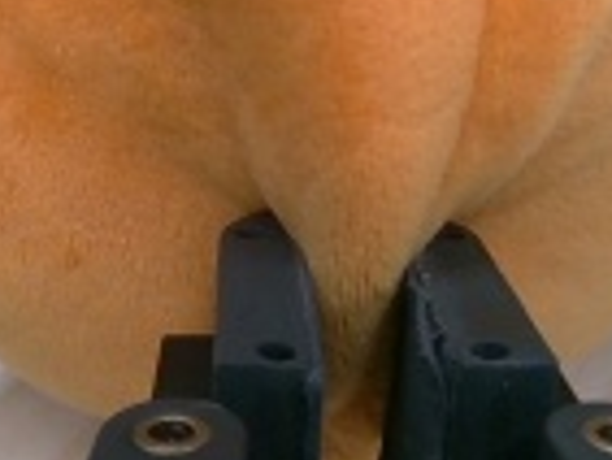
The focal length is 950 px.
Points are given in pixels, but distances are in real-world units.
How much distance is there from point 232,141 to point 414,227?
2.0 cm

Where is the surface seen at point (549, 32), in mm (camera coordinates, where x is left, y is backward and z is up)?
(-26, -102, 21)

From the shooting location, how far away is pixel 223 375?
78 mm

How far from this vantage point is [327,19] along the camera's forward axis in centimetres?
10.1

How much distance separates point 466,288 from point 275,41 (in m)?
0.032

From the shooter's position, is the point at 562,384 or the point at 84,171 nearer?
the point at 562,384

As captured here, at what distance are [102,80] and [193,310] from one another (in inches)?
1.16

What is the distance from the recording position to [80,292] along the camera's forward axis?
0.109 meters

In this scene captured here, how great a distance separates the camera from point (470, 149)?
9.6cm

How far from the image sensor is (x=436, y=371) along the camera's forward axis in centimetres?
8.1

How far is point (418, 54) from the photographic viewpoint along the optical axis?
0.315ft

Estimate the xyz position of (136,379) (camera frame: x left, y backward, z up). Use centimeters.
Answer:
(2.1, -11.8, -1.9)

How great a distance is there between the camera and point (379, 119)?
87 millimetres

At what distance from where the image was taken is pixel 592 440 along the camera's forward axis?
7.2 cm

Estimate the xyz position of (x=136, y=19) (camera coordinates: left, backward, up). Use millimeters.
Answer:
(20, -110, 25)

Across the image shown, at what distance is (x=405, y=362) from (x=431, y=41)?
0.108 feet

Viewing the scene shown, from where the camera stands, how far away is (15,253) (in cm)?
11.0

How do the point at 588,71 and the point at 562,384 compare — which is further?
the point at 588,71

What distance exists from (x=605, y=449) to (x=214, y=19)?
0.060m

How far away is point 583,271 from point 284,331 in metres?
0.057
